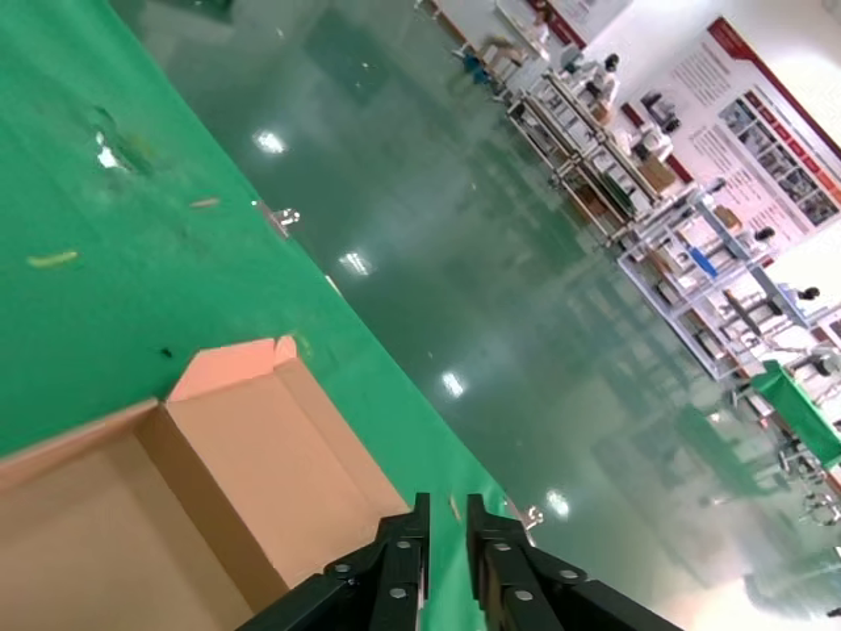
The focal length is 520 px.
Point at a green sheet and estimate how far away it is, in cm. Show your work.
Pixel: (775, 384)
Endpoints: (788, 425), (812, 404)
Span in the image = √((812 - 788)² + (425 - 404)²) = 32 px
Real span ≈ 32.7 cm
Distance from the camera = focal length × real span / span in the image = 520 × 32.7 / 32 = 531.4 cm
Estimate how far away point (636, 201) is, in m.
5.96
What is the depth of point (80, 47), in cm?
71.4
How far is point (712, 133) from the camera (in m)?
6.04
